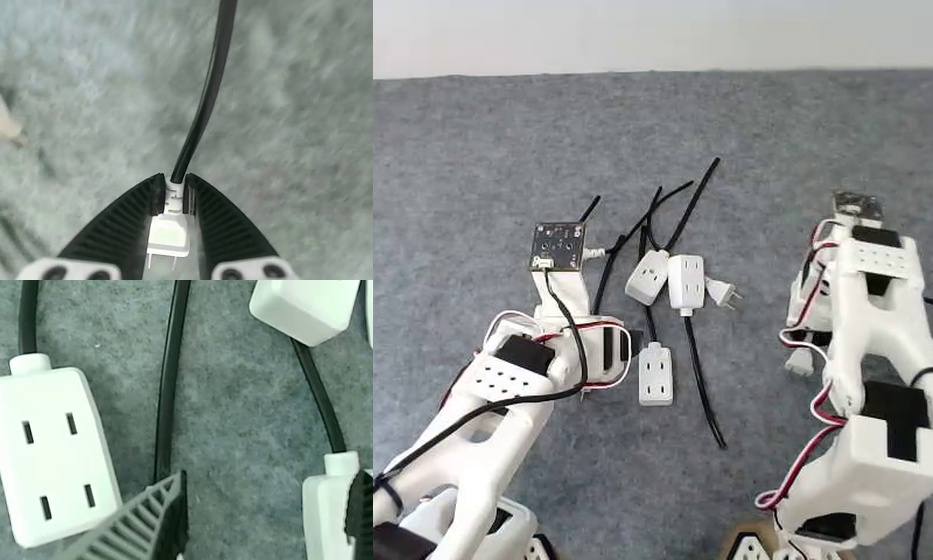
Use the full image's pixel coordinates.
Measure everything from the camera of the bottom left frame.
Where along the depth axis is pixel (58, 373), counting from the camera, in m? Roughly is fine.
0.14 m
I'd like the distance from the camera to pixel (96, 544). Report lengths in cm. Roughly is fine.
10 cm
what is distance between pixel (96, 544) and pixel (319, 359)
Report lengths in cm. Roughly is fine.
11 cm
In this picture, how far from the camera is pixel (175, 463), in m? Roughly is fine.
0.16 m
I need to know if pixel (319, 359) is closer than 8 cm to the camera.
No
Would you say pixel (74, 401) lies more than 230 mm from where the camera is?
No
